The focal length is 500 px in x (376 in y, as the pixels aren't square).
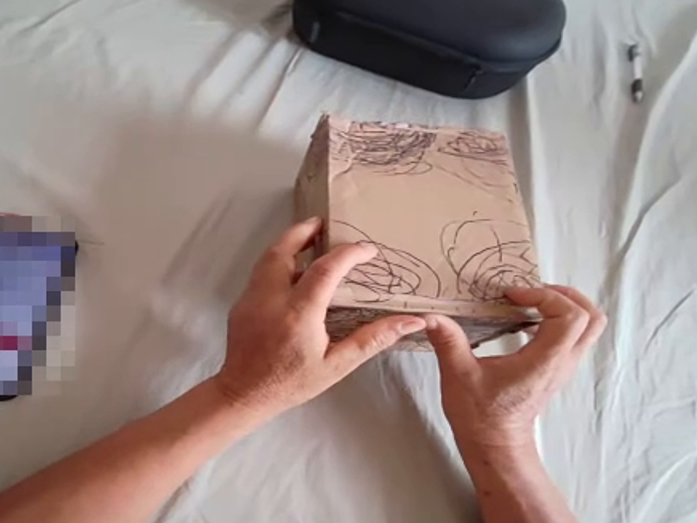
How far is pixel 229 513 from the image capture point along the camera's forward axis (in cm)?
29.0

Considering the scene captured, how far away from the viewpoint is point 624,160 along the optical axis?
63.8 cm

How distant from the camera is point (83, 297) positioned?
0.363m

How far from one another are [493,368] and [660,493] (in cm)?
23.2

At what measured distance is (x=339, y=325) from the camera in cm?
31.9

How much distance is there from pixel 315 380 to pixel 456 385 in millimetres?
91

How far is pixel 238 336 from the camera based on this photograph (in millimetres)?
296

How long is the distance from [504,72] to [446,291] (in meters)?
0.414

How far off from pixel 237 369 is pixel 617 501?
0.321m

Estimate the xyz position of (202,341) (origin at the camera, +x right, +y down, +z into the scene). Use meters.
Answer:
(-0.110, 0.079, 0.360)

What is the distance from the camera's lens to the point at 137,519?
24.1 centimetres

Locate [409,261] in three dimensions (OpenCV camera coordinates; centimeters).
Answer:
(3.5, 0.2, 31.9)

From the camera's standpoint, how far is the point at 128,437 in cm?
26.1

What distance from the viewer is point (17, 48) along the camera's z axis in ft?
1.640

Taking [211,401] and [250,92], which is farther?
[250,92]

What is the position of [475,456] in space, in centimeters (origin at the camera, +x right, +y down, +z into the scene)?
(8.0, 16.3, 30.8)

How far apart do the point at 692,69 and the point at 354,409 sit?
2.620 feet

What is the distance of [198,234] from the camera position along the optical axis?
41.2 cm

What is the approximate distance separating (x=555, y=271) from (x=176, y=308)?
1.144 feet

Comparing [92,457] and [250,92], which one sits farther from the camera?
[250,92]
